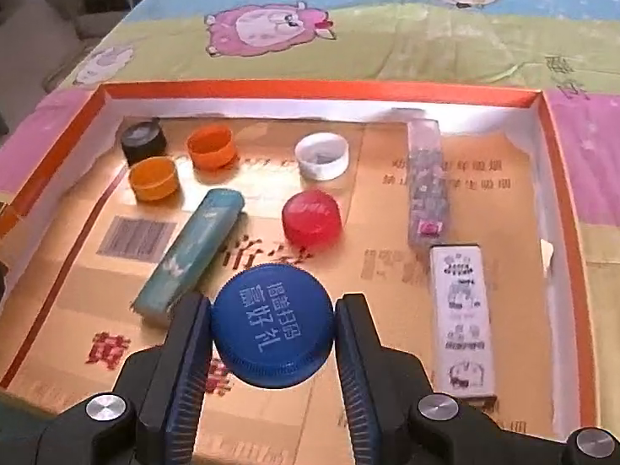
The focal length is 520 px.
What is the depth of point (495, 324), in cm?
21.2
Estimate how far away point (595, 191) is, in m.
0.261
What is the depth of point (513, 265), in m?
0.233
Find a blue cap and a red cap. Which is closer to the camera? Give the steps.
Blue cap: pixel (270, 316), depth ≈ 11.6 cm
Red cap: pixel (312, 221), depth ≈ 25.7 cm
Compare the depths: 11.6 < 25.7
Closer: blue cap
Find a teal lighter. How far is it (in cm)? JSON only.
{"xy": [213, 218], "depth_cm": 26.7}
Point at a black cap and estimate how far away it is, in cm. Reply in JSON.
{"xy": [143, 141], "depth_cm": 33.3}
